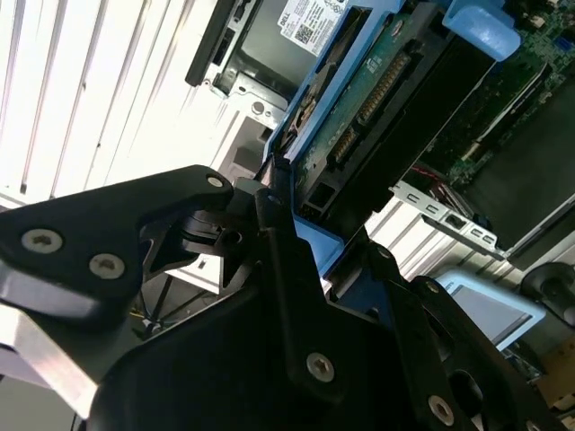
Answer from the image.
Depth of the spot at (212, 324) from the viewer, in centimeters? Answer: 7.0
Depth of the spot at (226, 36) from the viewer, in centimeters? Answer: 24.7
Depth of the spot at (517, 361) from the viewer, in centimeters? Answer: 183.2
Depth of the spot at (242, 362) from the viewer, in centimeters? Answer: 6.6
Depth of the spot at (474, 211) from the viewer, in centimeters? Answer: 43.0
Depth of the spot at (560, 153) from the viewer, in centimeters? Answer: 35.0
